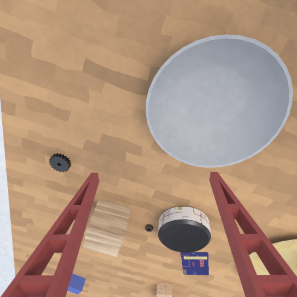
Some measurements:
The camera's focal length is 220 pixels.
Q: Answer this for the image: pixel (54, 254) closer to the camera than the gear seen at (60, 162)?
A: No.
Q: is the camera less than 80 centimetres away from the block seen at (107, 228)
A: Yes.
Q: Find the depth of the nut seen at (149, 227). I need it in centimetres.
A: 39.3 centimetres.
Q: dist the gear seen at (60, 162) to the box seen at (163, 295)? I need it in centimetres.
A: 38.2 centimetres.
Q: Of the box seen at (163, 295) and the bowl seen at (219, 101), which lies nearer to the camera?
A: The bowl.
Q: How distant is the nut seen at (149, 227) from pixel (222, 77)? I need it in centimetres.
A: 27.7 centimetres.
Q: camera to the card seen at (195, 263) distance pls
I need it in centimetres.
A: 45.2 centimetres.
